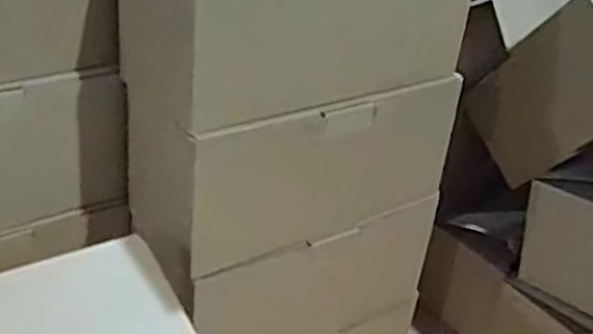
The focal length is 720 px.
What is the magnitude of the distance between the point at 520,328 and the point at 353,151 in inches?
10.30

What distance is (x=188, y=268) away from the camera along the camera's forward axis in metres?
0.432

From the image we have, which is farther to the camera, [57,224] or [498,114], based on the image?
[498,114]

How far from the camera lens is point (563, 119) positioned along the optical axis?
562 millimetres

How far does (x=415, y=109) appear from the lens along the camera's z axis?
0.483 m

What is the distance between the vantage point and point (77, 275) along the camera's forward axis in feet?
1.297

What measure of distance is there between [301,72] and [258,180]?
0.069m

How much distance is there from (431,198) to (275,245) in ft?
0.482

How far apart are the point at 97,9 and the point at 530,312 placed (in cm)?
42.4

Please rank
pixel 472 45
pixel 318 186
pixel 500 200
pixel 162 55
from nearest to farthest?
pixel 162 55 → pixel 318 186 → pixel 472 45 → pixel 500 200

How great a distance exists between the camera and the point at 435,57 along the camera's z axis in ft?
1.539

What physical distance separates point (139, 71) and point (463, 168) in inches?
14.46

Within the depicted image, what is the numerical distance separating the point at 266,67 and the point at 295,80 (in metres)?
0.022

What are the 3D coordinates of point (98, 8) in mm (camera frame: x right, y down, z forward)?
(-120, -96, 427)

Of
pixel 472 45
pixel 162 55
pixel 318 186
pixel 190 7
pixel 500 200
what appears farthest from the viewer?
pixel 500 200

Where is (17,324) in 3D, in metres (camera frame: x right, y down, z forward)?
(-0.149, 0.084, 0.380)

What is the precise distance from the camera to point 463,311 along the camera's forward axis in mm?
665

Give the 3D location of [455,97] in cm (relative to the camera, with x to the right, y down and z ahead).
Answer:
(11.1, -4.9, 50.7)

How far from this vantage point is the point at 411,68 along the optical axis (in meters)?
0.455

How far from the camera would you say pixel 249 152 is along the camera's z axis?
0.412 metres

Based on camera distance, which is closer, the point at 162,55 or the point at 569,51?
the point at 162,55

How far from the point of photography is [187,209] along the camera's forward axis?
16.14 inches
